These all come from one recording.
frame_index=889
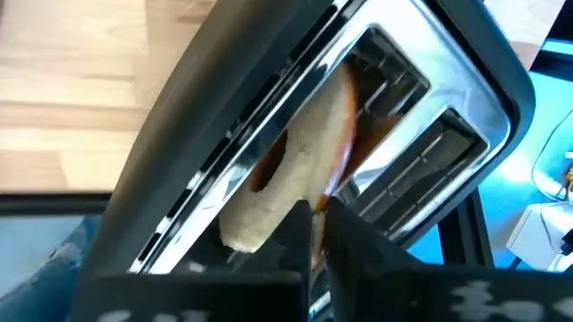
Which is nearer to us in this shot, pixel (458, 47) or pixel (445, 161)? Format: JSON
{"answer": "pixel (458, 47)"}
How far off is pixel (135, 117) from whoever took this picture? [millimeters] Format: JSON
{"answer_mm": 274}
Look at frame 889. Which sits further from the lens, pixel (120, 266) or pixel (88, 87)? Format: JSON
{"answer": "pixel (88, 87)"}
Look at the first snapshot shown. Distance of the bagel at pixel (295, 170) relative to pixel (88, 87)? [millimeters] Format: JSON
{"answer_mm": 233}
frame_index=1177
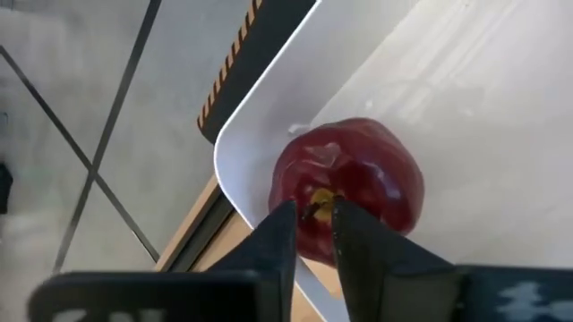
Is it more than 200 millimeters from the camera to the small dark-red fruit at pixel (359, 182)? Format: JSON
{"answer": false}
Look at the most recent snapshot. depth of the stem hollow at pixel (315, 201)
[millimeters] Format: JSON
{"answer_mm": 122}
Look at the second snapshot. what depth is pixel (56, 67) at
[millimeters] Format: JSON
{"answer_mm": 2054}
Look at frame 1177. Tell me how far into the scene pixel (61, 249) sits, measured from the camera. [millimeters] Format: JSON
{"answer_mm": 2429}
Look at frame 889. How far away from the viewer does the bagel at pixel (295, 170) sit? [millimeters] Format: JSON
{"answer_mm": 116}
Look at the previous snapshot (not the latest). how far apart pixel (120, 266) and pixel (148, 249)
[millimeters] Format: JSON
{"answer_mm": 18}
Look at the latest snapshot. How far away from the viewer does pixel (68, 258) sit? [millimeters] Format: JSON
{"answer_mm": 2388}
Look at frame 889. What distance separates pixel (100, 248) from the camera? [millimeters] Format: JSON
{"answer_mm": 138}
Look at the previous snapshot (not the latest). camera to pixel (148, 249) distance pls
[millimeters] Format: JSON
{"answer_mm": 132}
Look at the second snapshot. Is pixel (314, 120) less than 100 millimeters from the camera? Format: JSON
{"answer": false}
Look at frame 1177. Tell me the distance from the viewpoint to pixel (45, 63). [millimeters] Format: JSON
{"answer_mm": 2121}
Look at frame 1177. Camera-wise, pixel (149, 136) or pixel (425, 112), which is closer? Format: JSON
{"answer": "pixel (425, 112)"}
